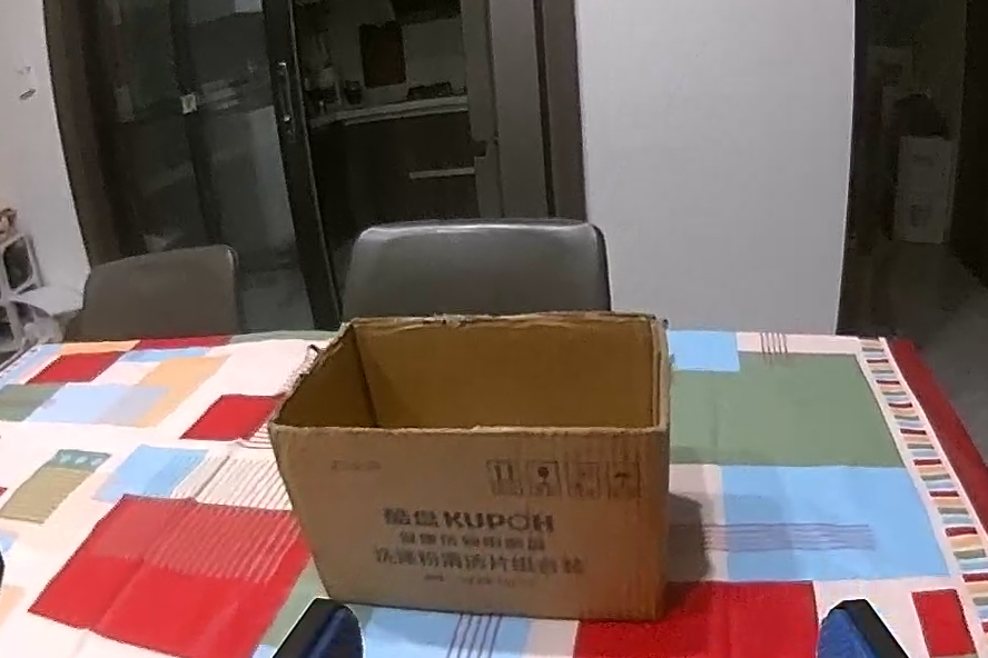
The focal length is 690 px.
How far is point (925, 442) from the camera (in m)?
0.582
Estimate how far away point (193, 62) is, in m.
1.481
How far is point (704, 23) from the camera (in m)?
1.253
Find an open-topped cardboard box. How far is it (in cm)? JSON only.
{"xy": [486, 506], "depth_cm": 38.3}
